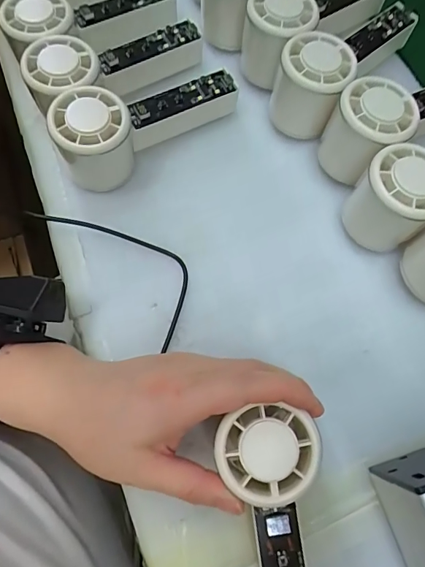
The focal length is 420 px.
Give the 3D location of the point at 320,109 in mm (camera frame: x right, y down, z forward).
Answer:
(82, -133, 318)

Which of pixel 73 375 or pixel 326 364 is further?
pixel 326 364

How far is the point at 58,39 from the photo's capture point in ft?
1.06

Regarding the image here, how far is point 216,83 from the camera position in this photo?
337mm

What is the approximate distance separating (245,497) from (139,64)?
1.074ft

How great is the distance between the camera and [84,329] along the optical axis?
1.021ft

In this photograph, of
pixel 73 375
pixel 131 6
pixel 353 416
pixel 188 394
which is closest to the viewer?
pixel 188 394

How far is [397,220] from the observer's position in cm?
29.1

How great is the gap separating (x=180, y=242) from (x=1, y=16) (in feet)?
0.74

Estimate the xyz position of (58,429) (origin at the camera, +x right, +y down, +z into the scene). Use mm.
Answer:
(-86, 82, 234)

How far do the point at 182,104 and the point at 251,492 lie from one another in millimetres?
276

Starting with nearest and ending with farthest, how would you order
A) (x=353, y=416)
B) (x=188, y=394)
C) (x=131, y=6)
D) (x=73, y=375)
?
(x=188, y=394), (x=73, y=375), (x=353, y=416), (x=131, y=6)

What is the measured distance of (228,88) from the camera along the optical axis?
1.104ft

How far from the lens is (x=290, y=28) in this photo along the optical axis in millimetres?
316

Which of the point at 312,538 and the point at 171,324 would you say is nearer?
the point at 312,538

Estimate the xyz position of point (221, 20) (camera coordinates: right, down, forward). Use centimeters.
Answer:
(0.8, -22.4, 35.7)

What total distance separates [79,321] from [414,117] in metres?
0.28

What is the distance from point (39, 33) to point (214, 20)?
14.4cm

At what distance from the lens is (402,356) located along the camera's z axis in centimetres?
29.2

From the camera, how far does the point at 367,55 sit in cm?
33.7

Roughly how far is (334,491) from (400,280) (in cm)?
15.7

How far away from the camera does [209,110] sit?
343mm

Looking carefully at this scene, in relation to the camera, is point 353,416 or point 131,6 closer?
point 353,416
